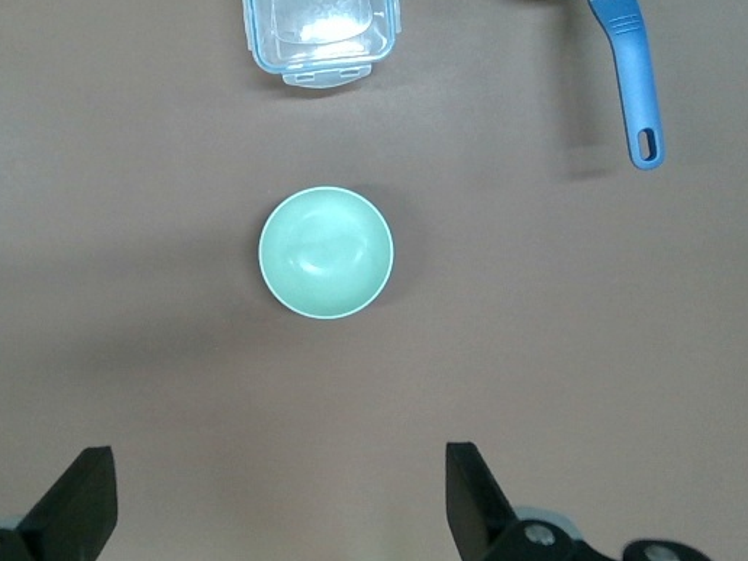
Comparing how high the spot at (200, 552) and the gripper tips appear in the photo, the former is lower.
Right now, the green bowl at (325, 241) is 441 mm from the gripper tips.
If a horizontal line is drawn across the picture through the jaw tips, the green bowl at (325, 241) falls above it.
